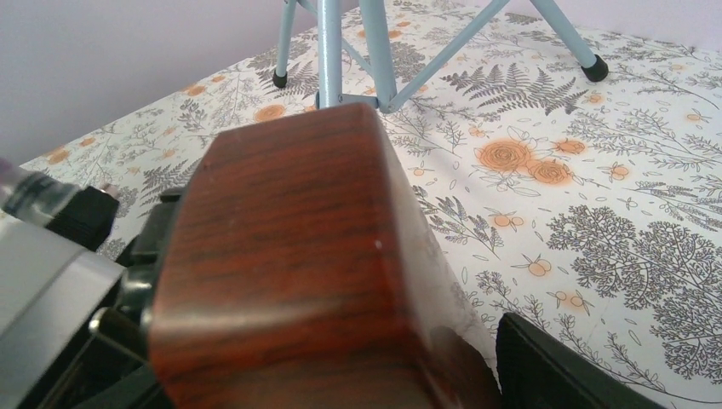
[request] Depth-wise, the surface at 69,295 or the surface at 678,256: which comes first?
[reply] surface at 69,295
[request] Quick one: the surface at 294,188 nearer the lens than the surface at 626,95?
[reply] Yep
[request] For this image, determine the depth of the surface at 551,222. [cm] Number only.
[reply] 26.9
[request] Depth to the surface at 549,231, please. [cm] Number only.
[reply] 26.4
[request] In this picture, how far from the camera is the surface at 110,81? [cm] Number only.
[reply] 55.3
